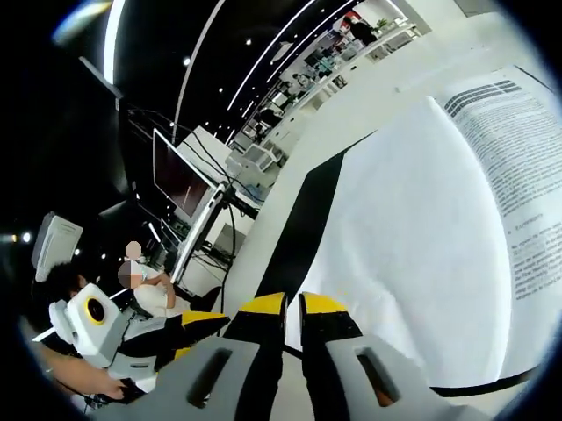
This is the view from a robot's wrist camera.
Input: What depth does the camera see the surface at (233, 160) at in millimeters? No need to be exact. Return JSON.
Output: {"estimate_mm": 3533}
Input: Tell me the distance between the camera and the surface at (236, 260). Measure in millimeters. No need to be exact. Return JSON.
Output: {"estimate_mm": 446}
Input: What's the range from the camera to the surface at (305, 139) in millimeters? No need to be exact. Return JSON.
Output: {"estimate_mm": 654}
Input: So how far away from us is the surface at (314, 305) in this picture in millimeters? No need to be exact. Return JSON.
Output: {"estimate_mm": 93}
Input: How far is the surface at (236, 260) to the surface at (198, 281) in millimeters? No need to be exact. Return JSON.
Output: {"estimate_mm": 1318}
Input: What's the depth to the surface at (198, 281) in millimeters? No need to be exact. Return JSON.
Output: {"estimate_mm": 1458}
Input: Estimate the camera's range to the surface at (343, 62). Measure in millimeters. No need to be exact. Return JSON.
Output: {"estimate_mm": 2164}
